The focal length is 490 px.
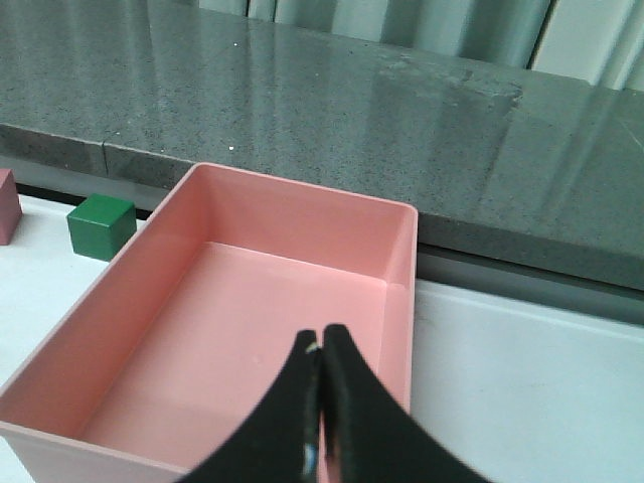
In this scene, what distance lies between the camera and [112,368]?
401 mm

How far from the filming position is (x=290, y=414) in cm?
7.8

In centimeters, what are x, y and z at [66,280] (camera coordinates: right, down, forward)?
(-25.8, 4.9, 49.5)

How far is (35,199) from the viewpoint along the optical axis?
23.33 inches

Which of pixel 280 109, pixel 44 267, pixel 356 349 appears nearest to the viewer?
pixel 356 349

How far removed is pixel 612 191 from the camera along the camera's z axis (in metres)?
0.593

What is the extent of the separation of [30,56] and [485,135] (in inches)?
25.48

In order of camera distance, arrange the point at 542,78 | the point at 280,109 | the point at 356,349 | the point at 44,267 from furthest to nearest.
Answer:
the point at 542,78
the point at 280,109
the point at 44,267
the point at 356,349

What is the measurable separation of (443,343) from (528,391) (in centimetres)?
8.5

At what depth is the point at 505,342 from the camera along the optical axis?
1.633 feet

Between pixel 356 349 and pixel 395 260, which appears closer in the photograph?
pixel 356 349

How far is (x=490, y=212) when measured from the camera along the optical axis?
20.45 inches

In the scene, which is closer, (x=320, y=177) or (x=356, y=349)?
(x=356, y=349)

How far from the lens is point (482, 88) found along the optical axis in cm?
85.8

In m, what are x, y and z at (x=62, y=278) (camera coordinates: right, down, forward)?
(-0.263, 0.047, 0.497)

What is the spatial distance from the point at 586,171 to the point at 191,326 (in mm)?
515

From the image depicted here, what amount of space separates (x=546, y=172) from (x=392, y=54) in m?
0.454

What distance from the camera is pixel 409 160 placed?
598mm

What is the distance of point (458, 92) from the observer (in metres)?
0.827

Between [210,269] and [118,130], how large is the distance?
0.192 metres

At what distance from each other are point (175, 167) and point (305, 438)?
1.632 feet

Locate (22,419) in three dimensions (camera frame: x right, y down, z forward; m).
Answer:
(-0.184, 0.114, 0.301)

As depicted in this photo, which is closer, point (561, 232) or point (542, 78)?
point (561, 232)
